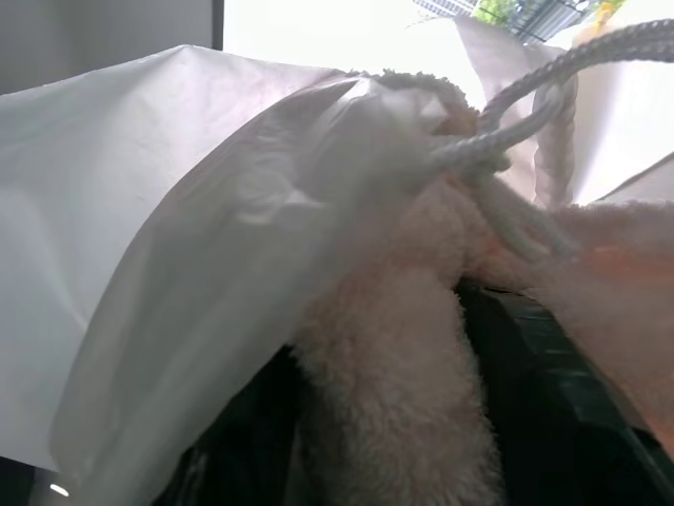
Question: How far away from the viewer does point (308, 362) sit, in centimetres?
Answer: Its depth is about 6.9 centimetres.

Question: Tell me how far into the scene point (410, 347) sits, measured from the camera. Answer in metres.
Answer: I'd estimate 0.068 metres.

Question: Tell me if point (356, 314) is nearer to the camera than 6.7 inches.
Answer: Yes.

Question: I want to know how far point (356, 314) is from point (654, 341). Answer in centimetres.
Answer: About 5.5 centimetres.

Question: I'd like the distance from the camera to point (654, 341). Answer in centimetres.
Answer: Estimated at 7.6 centimetres.

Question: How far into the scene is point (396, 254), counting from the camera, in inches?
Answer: That's 3.2 inches.

